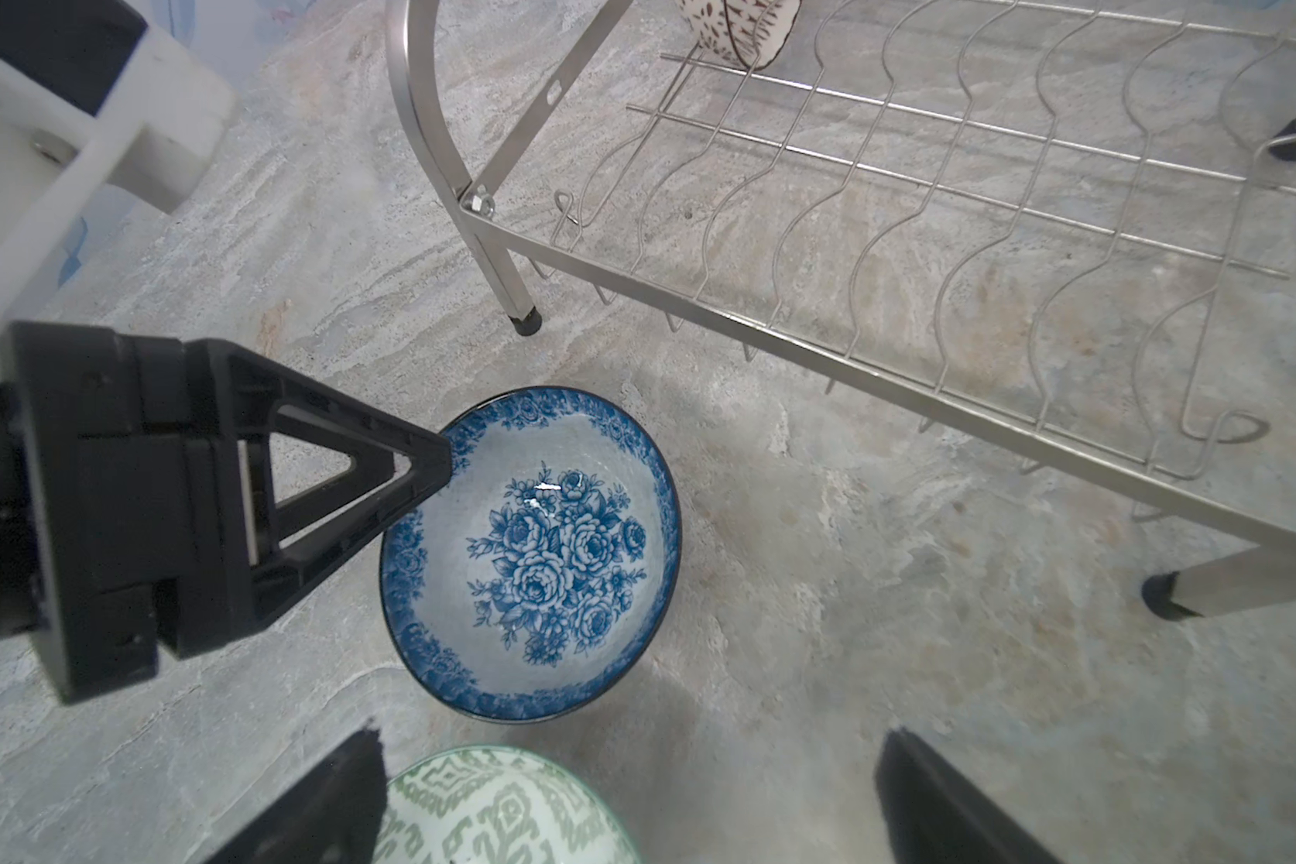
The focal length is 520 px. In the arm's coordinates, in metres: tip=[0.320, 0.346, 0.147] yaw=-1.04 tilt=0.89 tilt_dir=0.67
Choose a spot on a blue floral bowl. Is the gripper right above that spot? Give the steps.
Blue floral bowl: pixel (529, 565)
Going straight down, the gripper lands at: (694, 733)
Offset right in the picture ≈ -0.066 m
Offset up in the picture ≈ 0.060 m
Picture right, in the arm's axes = (cos(yaw), sin(yaw)) = (cos(-1.04), sin(-1.04)) = (0.506, -0.862)
Picture up, in the arm's axes = (-sin(yaw), cos(yaw)) = (0.862, 0.506)
Move = offset right × picture right + offset up × picture up = -0.066 × (0.506, -0.862) + 0.060 × (0.862, 0.506) = (0.018, 0.087) m
New position = tip + move = (0.320, 0.346) + (0.018, 0.087) = (0.338, 0.433) m
Distance to move = √(0.018² + 0.087²) = 0.089 m
Lined up (within 0.02 m)? 0.089 ≥ 0.02, so no
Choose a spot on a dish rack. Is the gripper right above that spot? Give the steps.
Dish rack: pixel (881, 339)
Going straight down, the gripper lands at: (694, 733)
Offset right in the picture ≈ 0.099 m
Offset up in the picture ≈ 0.166 m
Picture right, in the arm's axes = (cos(yaw), sin(yaw)) = (cos(-1.04), sin(-1.04)) = (0.506, -0.862)
Picture up, in the arm's axes = (-sin(yaw), cos(yaw)) = (0.862, 0.506)
Move = offset right × picture right + offset up × picture up = 0.099 × (0.506, -0.862) + 0.166 × (0.862, 0.506) = (0.193, -0.001) m
New position = tip + move = (0.320, 0.346) + (0.193, -0.001) = (0.513, 0.345) m
Distance to move = √(0.193² + (-0.001)²) = 0.193 m
Lined up (within 0.02 m)? 0.193 ≥ 0.02, so no
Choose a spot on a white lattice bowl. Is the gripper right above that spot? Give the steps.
White lattice bowl: pixel (504, 845)
Going straight down, the gripper lands at: (694, 733)
Offset right in the picture ≈ -0.058 m
Offset up in the picture ≈ -0.030 m
Picture right, in the arm's axes = (cos(yaw), sin(yaw)) = (cos(-1.04), sin(-1.04)) = (0.506, -0.862)
Picture up, in the arm's axes = (-sin(yaw), cos(yaw)) = (0.862, 0.506)
Move = offset right × picture right + offset up × picture up = -0.058 × (0.506, -0.862) + (-0.030) × (0.862, 0.506) = (-0.055, 0.035) m
New position = tip + move = (0.320, 0.346) + (-0.055, 0.035) = (0.265, 0.381) m
Distance to move = √((-0.055)² + 0.035²) = 0.065 m
Lined up (within 0.02 m)? 0.065 ≥ 0.02, so no
